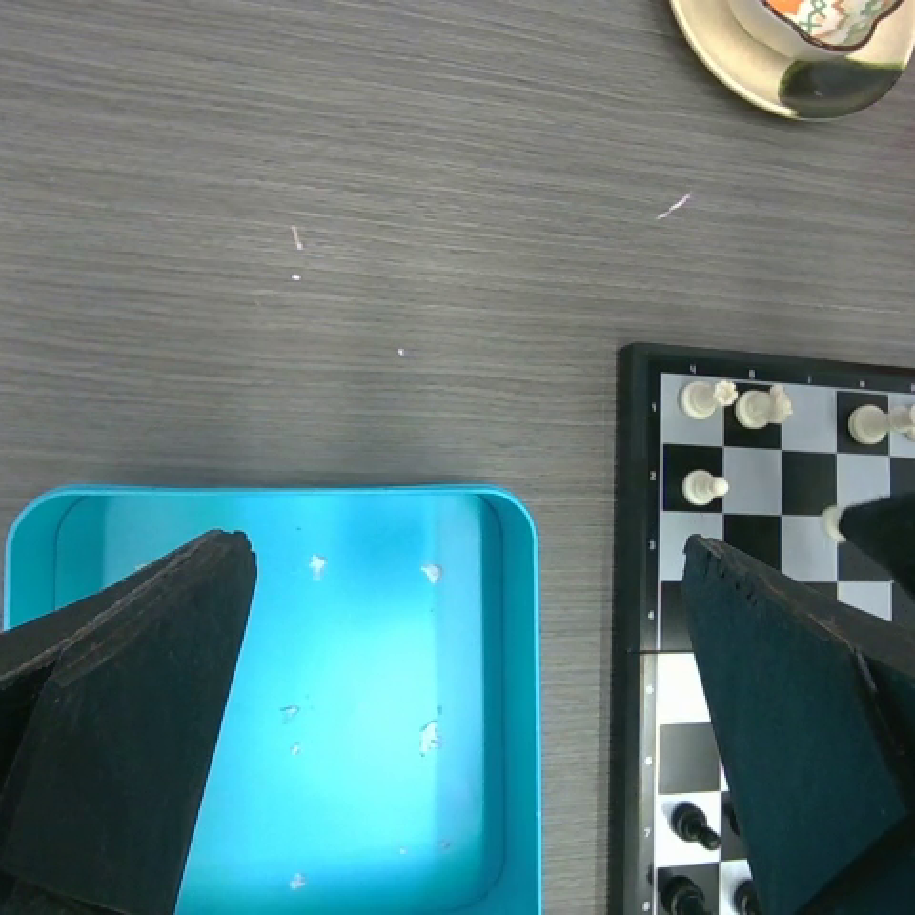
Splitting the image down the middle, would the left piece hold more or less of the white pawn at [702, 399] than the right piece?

Less.

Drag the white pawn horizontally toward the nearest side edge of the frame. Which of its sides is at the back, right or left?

Left.

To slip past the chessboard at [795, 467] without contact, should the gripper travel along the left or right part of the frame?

Left.

